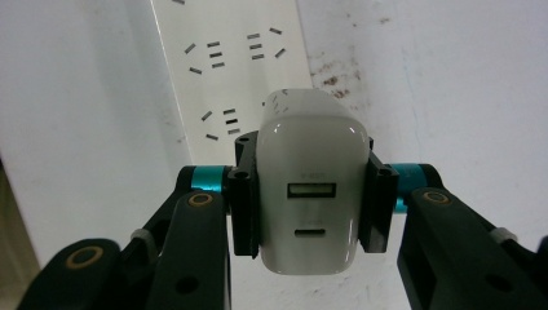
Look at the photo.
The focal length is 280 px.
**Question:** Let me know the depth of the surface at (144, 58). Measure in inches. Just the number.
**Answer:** 7.7

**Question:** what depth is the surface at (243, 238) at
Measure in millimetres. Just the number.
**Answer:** 86

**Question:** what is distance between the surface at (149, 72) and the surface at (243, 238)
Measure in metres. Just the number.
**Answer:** 0.159

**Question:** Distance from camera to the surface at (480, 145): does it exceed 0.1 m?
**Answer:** yes

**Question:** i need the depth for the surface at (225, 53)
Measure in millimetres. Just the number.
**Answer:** 174

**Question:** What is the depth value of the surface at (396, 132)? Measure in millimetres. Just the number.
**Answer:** 220

